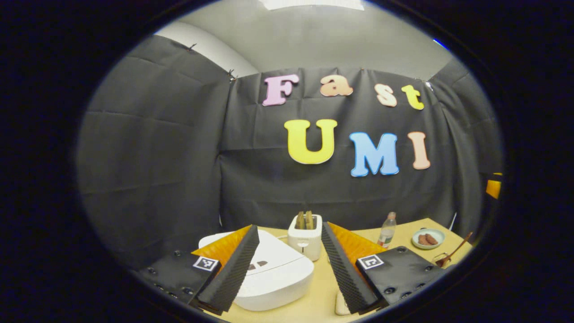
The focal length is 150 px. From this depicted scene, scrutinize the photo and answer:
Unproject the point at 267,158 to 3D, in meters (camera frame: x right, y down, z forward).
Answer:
(-0.143, -0.041, 0.945)

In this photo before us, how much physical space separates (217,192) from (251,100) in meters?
0.88

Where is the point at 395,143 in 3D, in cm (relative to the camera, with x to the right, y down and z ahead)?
(68.1, -14.3, 72.1)

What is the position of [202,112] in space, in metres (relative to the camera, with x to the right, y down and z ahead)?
(-0.641, -0.429, 0.866)

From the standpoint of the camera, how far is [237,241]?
0.357 feet

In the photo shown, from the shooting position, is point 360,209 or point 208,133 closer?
point 360,209

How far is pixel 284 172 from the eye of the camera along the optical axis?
0.91 meters

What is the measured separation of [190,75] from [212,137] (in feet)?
2.03

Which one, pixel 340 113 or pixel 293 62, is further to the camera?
pixel 293 62

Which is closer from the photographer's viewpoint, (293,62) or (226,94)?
(226,94)

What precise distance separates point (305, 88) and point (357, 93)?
1.257 feet

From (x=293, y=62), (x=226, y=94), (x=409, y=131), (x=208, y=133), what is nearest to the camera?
(x=409, y=131)

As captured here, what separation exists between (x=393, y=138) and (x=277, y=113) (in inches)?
32.07

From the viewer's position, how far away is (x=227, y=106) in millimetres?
1102

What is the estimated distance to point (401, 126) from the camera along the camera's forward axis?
2.312 feet

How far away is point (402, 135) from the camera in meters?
0.70

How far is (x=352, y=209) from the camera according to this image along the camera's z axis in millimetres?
783

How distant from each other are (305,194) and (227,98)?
114.6 centimetres

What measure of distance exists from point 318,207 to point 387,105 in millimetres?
923

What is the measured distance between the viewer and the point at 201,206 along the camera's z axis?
2.735 ft

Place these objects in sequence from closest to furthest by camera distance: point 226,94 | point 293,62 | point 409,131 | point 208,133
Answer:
point 409,131 → point 208,133 → point 226,94 → point 293,62

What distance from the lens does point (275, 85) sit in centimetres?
100.0

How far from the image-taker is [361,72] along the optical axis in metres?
0.80
